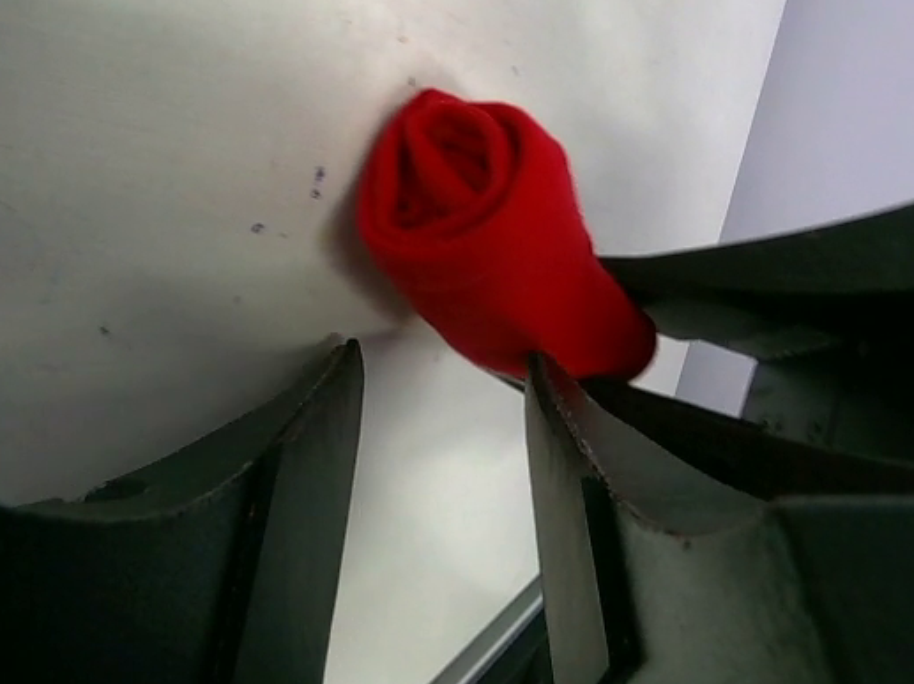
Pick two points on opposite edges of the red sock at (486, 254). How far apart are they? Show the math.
True span ≈ 3.9 cm
Edge pixels: (405, 296), (578, 208)
Span in pixels = √((578 − 405)² + (296 − 208)²) = 194 px
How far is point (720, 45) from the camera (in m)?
0.371
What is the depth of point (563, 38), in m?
0.205
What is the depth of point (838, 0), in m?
0.523
